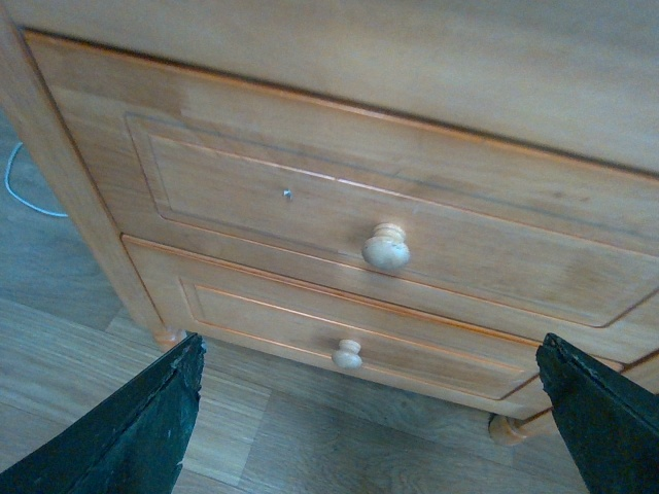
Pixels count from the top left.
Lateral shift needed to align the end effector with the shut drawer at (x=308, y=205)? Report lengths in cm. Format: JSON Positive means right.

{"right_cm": -2.0}

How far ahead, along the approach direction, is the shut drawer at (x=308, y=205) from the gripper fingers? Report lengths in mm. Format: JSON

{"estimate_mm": 130}

